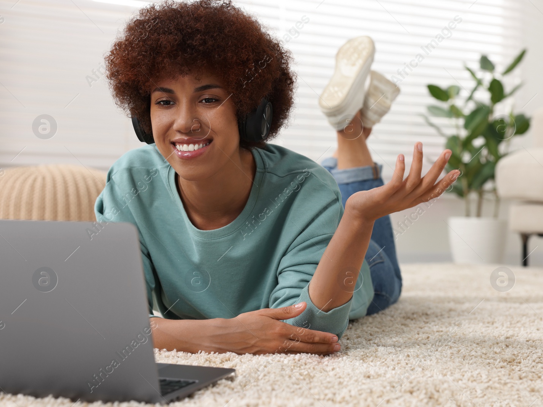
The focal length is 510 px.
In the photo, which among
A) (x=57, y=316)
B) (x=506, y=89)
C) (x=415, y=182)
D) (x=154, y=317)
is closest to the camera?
(x=57, y=316)

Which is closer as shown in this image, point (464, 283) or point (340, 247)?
point (340, 247)

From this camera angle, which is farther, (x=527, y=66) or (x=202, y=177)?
(x=527, y=66)

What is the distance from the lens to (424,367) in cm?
78

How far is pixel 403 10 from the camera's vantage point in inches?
130

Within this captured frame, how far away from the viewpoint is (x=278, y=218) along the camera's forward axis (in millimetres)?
1017

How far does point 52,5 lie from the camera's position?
7.83 feet

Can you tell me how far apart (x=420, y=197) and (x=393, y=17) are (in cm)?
284

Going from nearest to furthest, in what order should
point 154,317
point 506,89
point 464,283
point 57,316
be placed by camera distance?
point 57,316 → point 154,317 → point 464,283 → point 506,89

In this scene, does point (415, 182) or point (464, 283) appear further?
point (464, 283)

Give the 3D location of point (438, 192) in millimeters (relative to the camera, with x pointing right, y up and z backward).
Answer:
(239, 16, -729)

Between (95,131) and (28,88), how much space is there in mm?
342

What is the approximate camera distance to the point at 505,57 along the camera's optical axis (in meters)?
3.60

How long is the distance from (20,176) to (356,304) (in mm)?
1097

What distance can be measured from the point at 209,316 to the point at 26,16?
196cm

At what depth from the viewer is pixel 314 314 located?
2.83 feet

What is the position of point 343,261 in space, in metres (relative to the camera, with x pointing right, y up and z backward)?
(0.12, -0.10, -0.83)

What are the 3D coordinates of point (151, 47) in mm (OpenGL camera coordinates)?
(-221, 287, -938)

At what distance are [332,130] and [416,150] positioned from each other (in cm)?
236

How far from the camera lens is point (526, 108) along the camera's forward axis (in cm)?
357

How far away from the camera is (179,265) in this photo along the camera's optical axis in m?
1.04

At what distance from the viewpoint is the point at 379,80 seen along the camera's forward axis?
1.55m

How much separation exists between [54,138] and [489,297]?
197 cm
